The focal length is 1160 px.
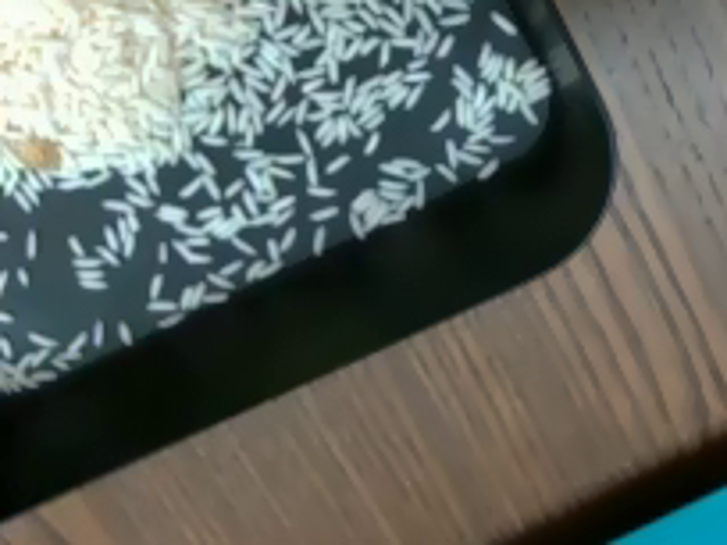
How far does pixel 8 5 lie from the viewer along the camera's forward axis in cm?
23.9

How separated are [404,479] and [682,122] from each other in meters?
0.113

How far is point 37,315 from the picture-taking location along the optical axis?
0.281m

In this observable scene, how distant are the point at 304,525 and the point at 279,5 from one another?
13.4 centimetres

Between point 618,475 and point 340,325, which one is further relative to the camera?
point 618,475

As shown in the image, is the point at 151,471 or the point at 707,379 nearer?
the point at 707,379

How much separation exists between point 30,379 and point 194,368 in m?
0.042

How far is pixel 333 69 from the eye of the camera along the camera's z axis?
25.0 cm

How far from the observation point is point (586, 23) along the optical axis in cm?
24.4

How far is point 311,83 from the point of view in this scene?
0.825ft

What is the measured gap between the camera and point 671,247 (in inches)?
10.39

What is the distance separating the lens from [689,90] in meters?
0.248

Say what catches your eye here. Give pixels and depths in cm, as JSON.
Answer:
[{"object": "black tray", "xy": [486, 172], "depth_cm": 25.7}]

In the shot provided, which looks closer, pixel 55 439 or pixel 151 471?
pixel 55 439

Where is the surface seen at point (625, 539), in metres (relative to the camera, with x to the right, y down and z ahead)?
(0.065, 0.065, 0.284)

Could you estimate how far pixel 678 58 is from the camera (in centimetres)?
24.5

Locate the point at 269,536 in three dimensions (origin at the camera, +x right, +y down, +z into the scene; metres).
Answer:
(-0.022, 0.066, 0.307)

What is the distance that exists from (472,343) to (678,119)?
2.86 inches
